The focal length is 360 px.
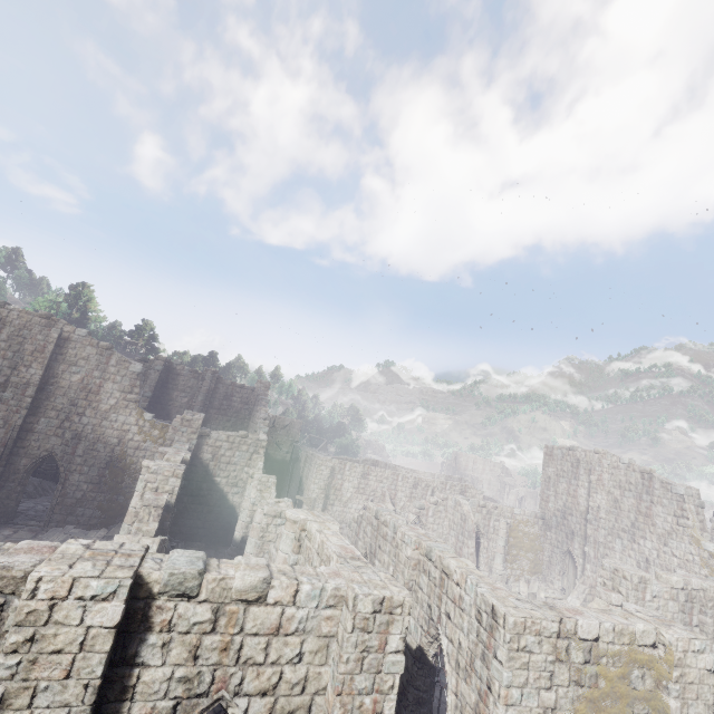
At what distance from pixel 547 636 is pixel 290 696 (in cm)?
560

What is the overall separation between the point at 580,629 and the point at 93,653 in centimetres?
988

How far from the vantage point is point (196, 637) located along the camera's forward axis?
5938 millimetres

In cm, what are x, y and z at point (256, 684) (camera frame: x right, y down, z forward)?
(-174, 565, 616)

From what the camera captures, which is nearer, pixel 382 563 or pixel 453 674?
pixel 453 674

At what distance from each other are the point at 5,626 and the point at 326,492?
1008 inches

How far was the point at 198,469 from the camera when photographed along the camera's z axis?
78.9 ft

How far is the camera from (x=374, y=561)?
1572cm

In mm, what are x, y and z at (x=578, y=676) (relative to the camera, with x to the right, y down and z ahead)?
(5118, 7386, 8250)

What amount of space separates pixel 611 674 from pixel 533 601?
218 centimetres

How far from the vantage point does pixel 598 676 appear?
330 inches

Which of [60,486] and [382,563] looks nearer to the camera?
[382,563]

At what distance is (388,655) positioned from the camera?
22.0 feet

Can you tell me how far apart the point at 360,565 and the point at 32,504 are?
2742 centimetres

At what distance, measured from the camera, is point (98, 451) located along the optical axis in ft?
72.7

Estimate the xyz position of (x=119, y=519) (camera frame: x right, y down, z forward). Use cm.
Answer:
(-1470, 1007, 2214)

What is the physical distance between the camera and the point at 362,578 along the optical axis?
23.8 feet

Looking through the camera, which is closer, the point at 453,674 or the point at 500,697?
the point at 500,697

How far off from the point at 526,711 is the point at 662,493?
2314 cm

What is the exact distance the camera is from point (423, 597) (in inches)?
455

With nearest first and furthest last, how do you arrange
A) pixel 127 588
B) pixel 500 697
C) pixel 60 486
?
pixel 127 588 < pixel 500 697 < pixel 60 486

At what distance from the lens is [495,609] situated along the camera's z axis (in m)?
8.13

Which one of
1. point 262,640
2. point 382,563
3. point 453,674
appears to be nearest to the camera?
point 262,640
